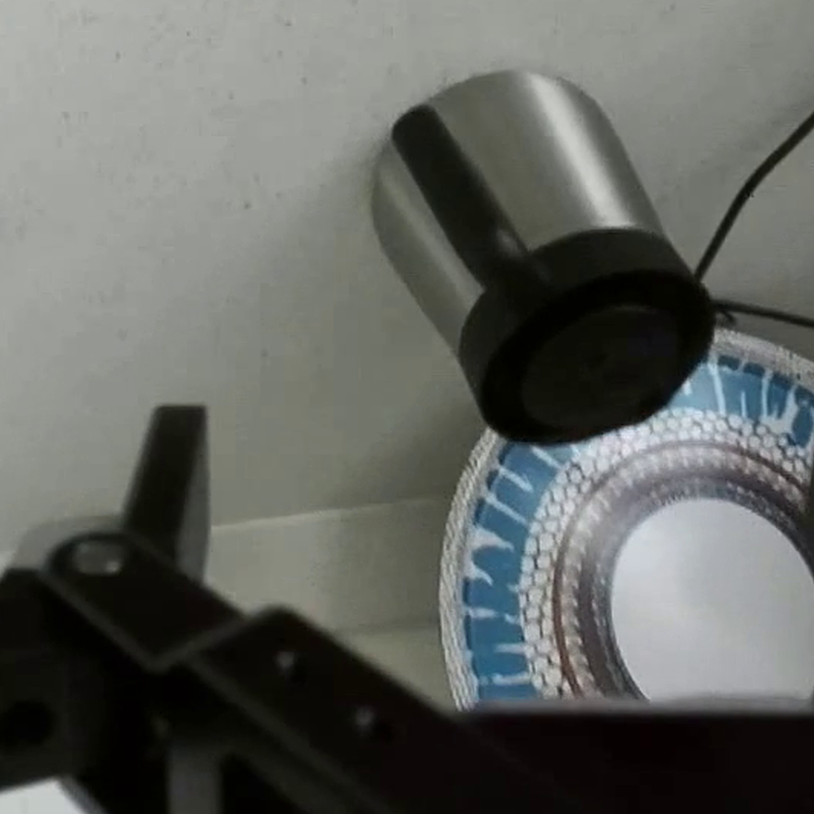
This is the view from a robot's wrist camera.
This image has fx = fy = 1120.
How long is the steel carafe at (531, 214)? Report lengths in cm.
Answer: 21.7 centimetres
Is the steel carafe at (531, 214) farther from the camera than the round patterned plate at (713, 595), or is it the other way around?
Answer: the round patterned plate
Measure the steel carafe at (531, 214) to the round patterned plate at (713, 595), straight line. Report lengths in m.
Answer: 0.398 metres
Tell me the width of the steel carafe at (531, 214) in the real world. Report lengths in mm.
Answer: 132 millimetres
